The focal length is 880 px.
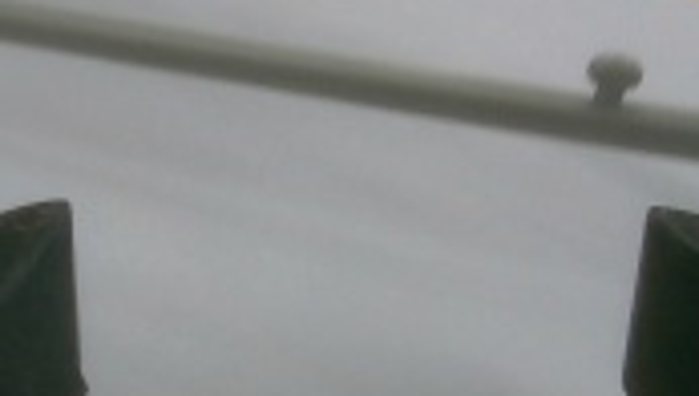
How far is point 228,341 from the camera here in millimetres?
261

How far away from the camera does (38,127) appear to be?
1.031 ft

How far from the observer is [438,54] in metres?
0.375

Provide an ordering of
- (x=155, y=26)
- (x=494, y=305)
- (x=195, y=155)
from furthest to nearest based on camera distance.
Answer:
(x=155, y=26)
(x=195, y=155)
(x=494, y=305)

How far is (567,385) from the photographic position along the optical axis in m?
0.265

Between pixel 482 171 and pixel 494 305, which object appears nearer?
pixel 494 305

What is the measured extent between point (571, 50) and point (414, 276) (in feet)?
0.503

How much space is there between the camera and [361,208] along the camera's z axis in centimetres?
30.7

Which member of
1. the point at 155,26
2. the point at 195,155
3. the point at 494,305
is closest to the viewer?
the point at 494,305

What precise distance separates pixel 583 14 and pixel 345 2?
10.9 cm

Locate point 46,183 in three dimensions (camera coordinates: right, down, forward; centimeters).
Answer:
(-10.5, -0.5, 29.6)

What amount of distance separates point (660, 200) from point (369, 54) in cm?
12.7

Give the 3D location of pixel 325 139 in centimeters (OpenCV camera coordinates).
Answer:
(-1.0, -2.2, 32.9)

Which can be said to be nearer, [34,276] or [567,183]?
[34,276]

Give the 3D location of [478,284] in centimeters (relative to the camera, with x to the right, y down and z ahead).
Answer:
(4.1, 2.8, 28.9)

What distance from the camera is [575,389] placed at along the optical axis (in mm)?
265

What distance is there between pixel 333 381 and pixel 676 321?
169mm

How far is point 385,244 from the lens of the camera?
29.6cm

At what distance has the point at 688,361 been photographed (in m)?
0.095

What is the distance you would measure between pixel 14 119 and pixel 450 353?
17.8 centimetres

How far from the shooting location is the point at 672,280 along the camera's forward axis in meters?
0.098
